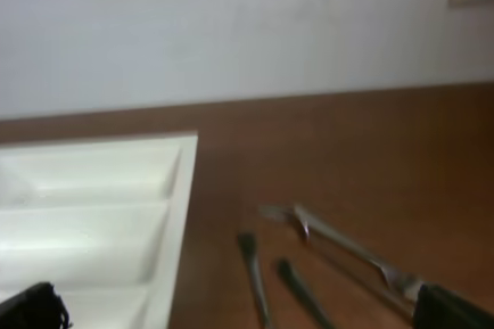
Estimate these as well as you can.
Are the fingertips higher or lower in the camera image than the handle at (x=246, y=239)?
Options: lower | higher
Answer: lower
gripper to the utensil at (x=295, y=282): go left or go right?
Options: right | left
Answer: right
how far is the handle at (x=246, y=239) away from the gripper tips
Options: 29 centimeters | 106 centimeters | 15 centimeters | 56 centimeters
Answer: 29 centimeters
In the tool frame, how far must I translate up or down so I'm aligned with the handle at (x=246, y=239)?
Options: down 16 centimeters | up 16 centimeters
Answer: down 16 centimeters
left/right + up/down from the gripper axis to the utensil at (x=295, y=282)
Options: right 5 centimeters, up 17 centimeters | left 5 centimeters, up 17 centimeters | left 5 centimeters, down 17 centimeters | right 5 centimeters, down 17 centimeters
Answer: right 5 centimeters, down 17 centimeters
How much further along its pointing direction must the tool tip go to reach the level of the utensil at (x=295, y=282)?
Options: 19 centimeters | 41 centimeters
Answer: 19 centimeters
